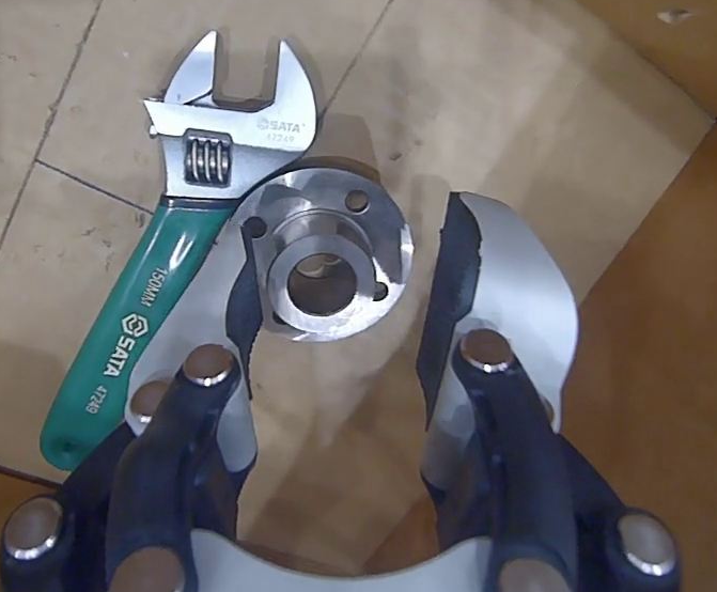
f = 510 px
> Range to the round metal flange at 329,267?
Around 14.0 centimeters
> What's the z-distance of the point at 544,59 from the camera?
Around 13.6 centimeters
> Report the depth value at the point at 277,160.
Around 13.3 centimeters
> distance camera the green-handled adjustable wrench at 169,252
Around 13.9 centimeters
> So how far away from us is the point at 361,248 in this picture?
Around 13.4 centimeters
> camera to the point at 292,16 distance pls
Around 12.2 centimeters
